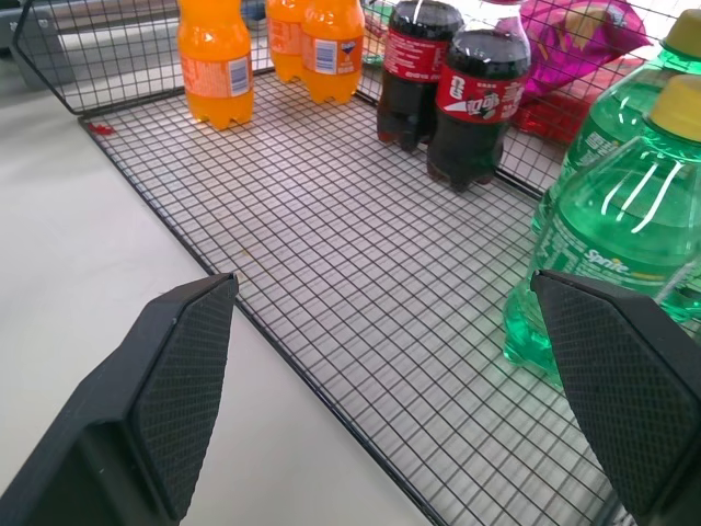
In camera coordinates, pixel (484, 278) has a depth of 0.306 meters.
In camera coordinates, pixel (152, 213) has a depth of 0.329 meters.
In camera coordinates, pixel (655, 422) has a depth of 0.063 meters.
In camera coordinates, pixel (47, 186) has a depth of 0.344 meters.
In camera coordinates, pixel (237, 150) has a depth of 0.399 meters.
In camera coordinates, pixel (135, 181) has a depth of 0.356 meters.
